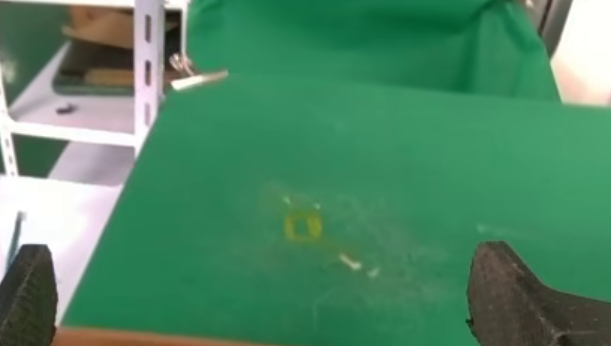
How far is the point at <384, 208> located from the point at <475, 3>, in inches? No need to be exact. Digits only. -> 32
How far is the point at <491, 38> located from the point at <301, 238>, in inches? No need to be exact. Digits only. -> 36
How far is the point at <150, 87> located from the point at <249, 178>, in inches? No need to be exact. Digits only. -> 8
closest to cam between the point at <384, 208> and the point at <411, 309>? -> point at <411, 309>
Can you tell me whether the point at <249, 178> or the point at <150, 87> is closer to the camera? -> point at <249, 178>
